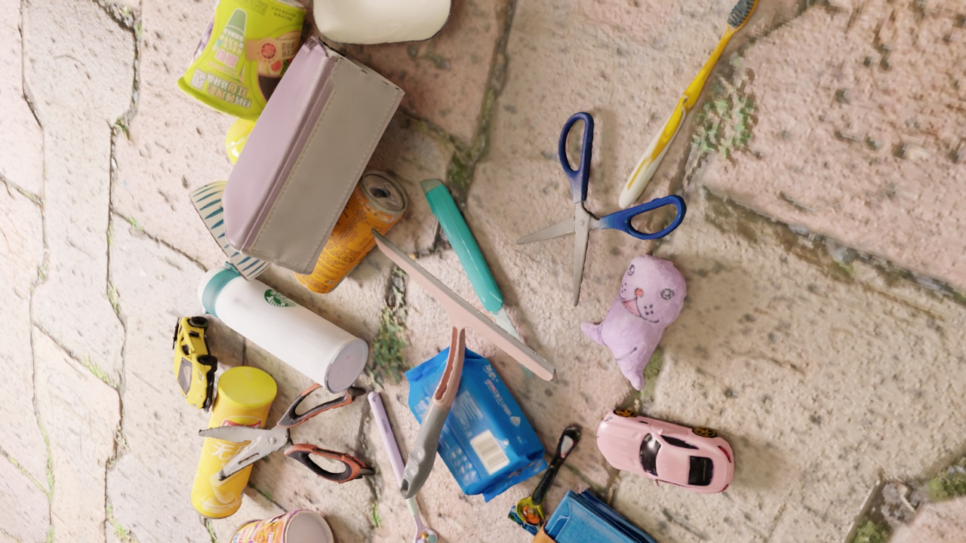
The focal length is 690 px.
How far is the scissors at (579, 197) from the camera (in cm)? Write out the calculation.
Opposite edges: (566, 120), (676, 229)
Real size across the view ~ 13.3 cm
Apparent size = sqrt((676 - 566)**2 + (229 - 120)**2) = 155 px
Distance = focal length * real size / apparent size = 690 * 13.3 / 155 = 59.2 cm
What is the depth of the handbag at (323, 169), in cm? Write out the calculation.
Opposite edges: (357, 60), (252, 257)
Real size across the view ~ 21.3 cm
Apparent size = sqrt((357 - 252)**2 + (257 - 60)**2) = 223 px
Distance = focal length * real size / apparent size = 690 * 21.3 / 223 = 65.9 cm
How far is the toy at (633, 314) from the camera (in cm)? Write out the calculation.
Opposite edges: (681, 272), (614, 358)
Real size across the view ~ 9.2 cm
Apparent size = sqrt((681 - 614)**2 + (358 - 272)**2) = 109 px
Distance = focal length * real size / apparent size = 690 * 9.2 / 109 = 58.2 cm
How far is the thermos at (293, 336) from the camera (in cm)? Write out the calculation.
Opposite edges: (200, 280), (362, 372)
Real size across the view ~ 21.7 cm
Apparent size = sqrt((362 - 200)**2 + (372 - 280)**2) = 186 px
Distance = focal length * real size / apparent size = 690 * 21.7 / 186 = 80.5 cm
